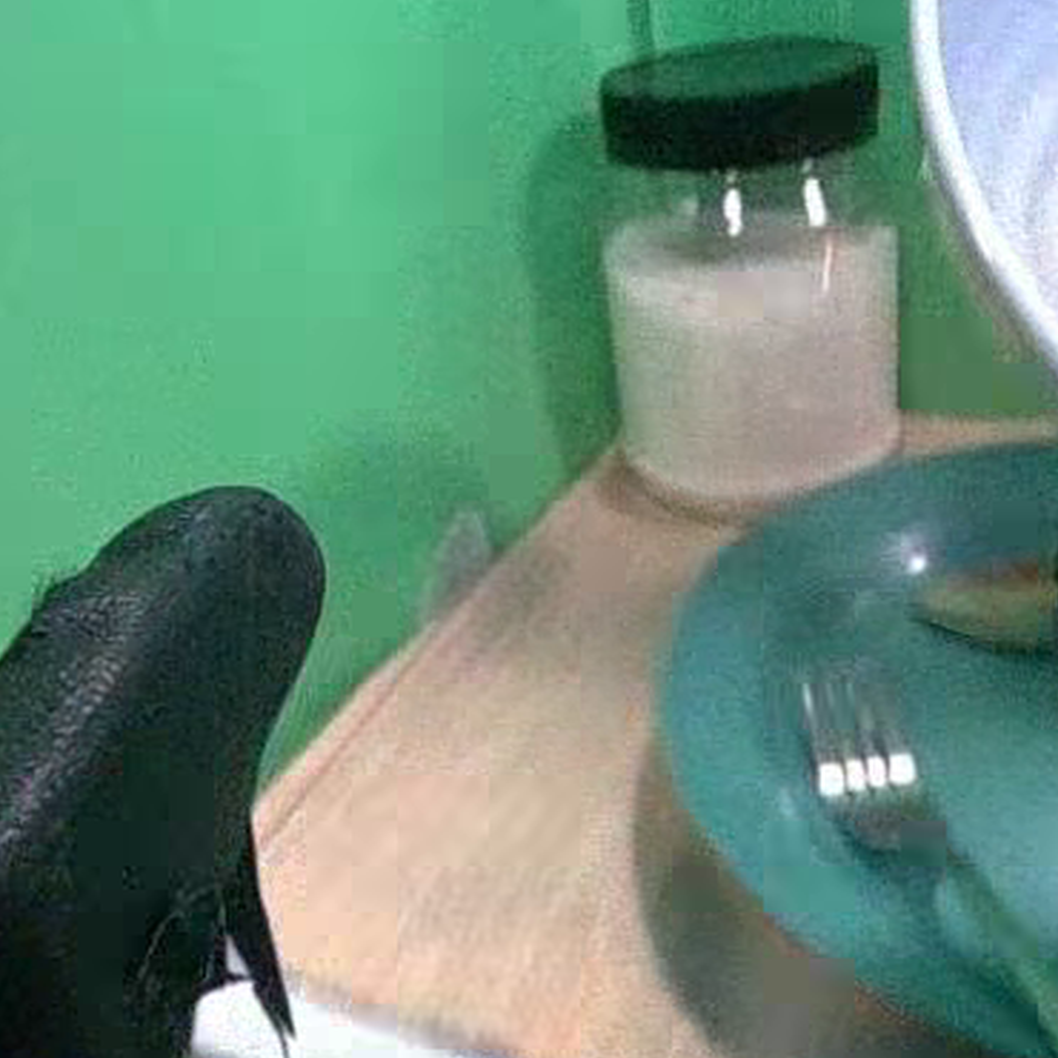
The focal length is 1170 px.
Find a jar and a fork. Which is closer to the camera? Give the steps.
Jar: pixel (753, 284), depth ≈ 40.1 cm
Fork: pixel (896, 802), depth ≈ 28.0 cm
Compare the depths: 28.0 < 40.1
Closer to the camera: fork
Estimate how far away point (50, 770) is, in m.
0.061
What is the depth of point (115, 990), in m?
0.066
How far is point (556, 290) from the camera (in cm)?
44.8
